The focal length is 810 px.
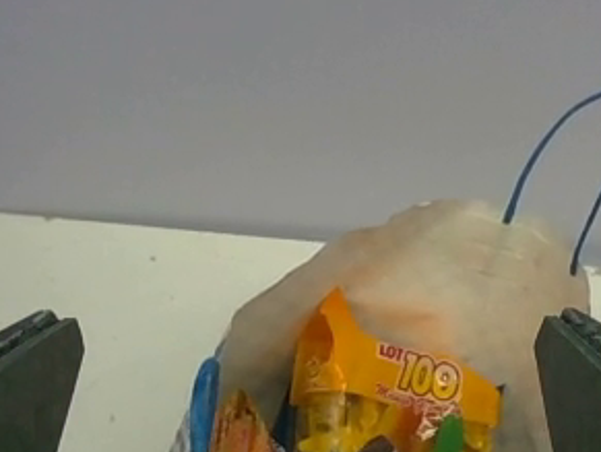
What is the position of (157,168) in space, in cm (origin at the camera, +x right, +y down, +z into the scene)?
(-13.2, -5.4, 76.1)

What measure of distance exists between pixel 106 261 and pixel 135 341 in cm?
10.2

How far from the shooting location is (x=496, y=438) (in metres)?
0.544

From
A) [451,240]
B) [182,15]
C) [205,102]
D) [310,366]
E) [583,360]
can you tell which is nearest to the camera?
[583,360]

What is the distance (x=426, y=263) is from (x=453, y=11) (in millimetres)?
207

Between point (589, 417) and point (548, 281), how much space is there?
457 millimetres

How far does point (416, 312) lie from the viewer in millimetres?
580

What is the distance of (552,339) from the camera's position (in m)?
0.129

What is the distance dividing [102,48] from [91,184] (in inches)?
6.14

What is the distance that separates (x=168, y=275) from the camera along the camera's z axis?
0.770 metres

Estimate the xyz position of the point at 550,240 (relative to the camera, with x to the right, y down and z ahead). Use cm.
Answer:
(16.9, 1.0, 53.6)

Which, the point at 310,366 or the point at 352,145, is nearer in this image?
the point at 310,366

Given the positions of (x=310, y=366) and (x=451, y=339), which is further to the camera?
(x=451, y=339)

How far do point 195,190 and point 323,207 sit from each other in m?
0.124

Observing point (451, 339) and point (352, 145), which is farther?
point (352, 145)

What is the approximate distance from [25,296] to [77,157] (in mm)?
135

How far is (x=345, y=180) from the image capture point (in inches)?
29.88

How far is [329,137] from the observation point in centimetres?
72.4

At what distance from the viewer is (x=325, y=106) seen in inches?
27.61

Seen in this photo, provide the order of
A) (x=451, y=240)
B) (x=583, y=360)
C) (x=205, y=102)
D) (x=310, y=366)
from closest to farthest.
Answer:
(x=583, y=360) → (x=310, y=366) → (x=451, y=240) → (x=205, y=102)

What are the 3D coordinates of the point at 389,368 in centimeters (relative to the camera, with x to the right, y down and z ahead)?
(5.7, 9.1, 50.9)

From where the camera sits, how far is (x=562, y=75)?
2.182ft

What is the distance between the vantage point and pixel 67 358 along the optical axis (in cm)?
15.2
